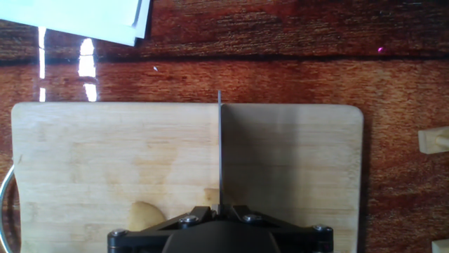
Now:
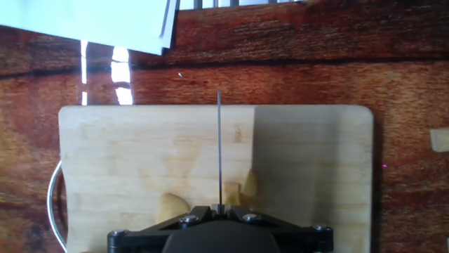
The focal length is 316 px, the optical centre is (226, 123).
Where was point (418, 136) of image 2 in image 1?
[406, 138]
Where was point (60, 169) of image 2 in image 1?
[13, 174]
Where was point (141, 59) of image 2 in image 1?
[110, 50]
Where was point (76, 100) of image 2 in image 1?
[33, 96]
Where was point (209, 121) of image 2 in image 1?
[187, 120]
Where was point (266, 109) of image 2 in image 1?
[251, 108]
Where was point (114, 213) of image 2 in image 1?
[77, 225]
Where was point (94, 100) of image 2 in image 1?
[54, 96]
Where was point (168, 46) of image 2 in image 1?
[141, 36]
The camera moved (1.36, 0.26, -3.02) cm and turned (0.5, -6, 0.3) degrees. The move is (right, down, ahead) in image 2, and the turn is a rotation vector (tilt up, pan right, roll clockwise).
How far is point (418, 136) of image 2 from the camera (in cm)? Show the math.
In image 1: (406, 138)
Lens distortion: small
Corrected for the turn = (406, 138) rotated by (-0.5, 6, -0.3) degrees = (453, 141)
Shift in x = 453 - 418 = 35 px
Pixels from centre = 453 - 226 = 227 px
Depth = (focal length * move right - pixels from centre * move ahead) / shift = (316 * 1.36 - 227 * (-3.02)) / 35 = (429.76 - (-685.54)) / 35 = 1115.3 / 35 = 31.9 cm
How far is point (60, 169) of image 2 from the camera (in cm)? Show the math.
In image 1: (13, 174)
Lens distortion: small
Corrected for the turn = (13, 174) rotated by (-0.5, 6, -0.3) degrees = (58, 175)
Shift in y = 175 - 169 = 6 px, too small to triangulate
Depth by eye ≈ 37.9 cm
